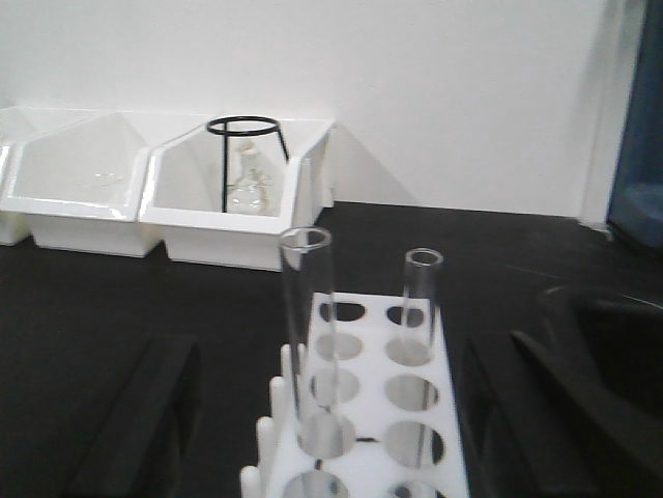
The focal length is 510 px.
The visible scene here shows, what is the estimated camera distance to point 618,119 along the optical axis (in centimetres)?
58.3

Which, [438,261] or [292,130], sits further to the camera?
[292,130]

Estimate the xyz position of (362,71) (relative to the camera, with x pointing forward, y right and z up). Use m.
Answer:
(0.631, 0.039, 0.198)

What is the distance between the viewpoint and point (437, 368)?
0.773ft

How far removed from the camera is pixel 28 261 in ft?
1.781

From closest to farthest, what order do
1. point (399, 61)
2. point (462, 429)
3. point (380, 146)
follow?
point (462, 429) → point (399, 61) → point (380, 146)

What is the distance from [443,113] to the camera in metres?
0.631

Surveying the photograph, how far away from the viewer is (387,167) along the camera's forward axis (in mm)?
672

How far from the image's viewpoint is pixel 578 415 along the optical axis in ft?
0.253

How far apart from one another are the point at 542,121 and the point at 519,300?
0.251 metres

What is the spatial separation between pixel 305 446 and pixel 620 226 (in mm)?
526

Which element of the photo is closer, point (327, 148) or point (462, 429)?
point (462, 429)

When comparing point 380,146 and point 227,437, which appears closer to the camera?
point 227,437

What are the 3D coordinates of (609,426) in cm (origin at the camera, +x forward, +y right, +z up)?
(7.1, 3.8, -2.7)

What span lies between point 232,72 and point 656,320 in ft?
1.778

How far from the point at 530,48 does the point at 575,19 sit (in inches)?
2.04

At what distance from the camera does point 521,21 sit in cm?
57.6

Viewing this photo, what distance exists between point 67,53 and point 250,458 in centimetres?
62.2

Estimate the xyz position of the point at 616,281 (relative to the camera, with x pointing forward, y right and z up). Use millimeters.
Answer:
(499, 276, -48)

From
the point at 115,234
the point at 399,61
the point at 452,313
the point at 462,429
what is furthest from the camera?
the point at 399,61

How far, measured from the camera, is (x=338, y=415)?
0.204m

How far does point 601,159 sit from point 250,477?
0.566 meters

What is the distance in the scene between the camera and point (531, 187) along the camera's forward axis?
64.4 centimetres
